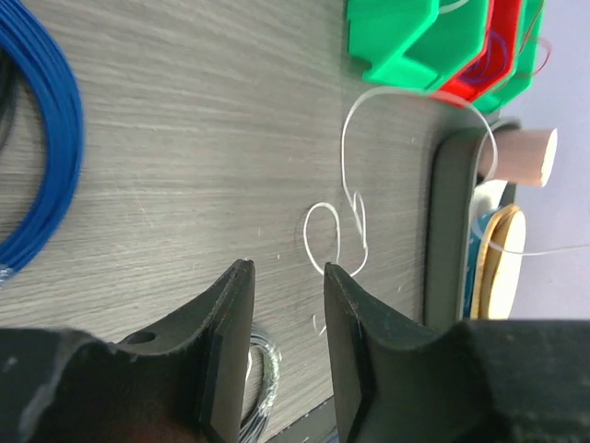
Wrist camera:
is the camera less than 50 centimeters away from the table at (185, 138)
Yes
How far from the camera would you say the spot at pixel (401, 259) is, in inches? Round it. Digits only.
19
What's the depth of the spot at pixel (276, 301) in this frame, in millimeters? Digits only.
301
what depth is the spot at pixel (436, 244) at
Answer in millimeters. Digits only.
510
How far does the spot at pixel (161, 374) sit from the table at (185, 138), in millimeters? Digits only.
187
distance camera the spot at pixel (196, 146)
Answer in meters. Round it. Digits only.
0.22
